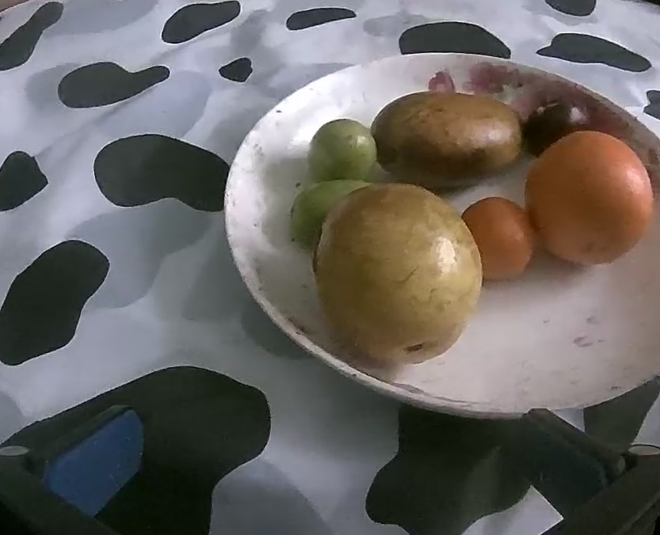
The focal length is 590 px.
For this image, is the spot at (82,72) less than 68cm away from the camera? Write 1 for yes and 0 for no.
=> 1
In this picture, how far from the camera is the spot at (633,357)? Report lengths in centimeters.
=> Maybe 19cm.
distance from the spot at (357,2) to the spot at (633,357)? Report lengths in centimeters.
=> My estimate is 31cm.
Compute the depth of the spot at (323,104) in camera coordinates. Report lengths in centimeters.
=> The camera is 28cm from the spot at (323,104).
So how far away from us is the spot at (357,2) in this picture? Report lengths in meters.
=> Looks like 0.39m.
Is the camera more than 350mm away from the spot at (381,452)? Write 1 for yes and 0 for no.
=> 0
